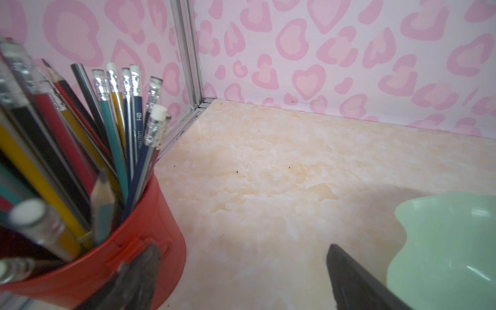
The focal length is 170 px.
Looking through the gripper camera, what's the vertical distance between the gripper's aim line and the mint-green fruit bowl at (441, 270)?
Answer: 0.079 metres down
Would the mint-green fruit bowl at (441, 270) remain out ahead of the end effector after it moves 0.016 metres forward?
Answer: yes
In order to align with the mint-green fruit bowl at (441, 270), should the arm translate left or right?
Answer: right
